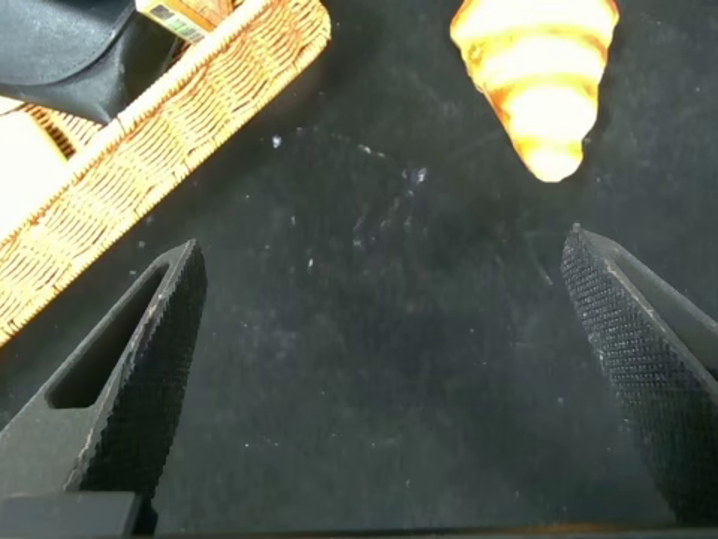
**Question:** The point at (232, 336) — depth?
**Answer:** I'd say 26.8 cm.

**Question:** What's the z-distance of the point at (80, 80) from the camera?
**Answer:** 26.2 cm.

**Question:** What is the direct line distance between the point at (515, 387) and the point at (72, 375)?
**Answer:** Somewhere around 21.5 cm.

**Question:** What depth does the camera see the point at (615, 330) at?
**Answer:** Looks like 9.8 cm.

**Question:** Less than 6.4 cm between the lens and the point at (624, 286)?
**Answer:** no

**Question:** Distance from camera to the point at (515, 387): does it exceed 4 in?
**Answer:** yes

